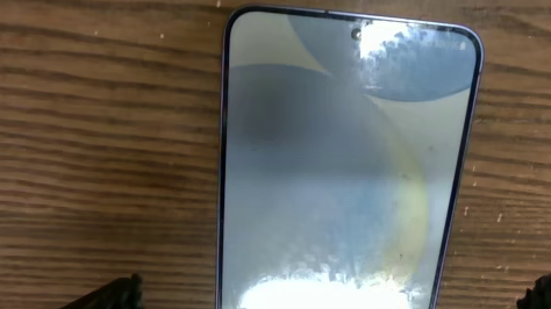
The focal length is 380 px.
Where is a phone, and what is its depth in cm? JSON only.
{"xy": [350, 85], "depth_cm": 11.9}
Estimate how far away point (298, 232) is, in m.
0.131
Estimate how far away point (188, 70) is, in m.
0.116
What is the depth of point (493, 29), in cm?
11.7
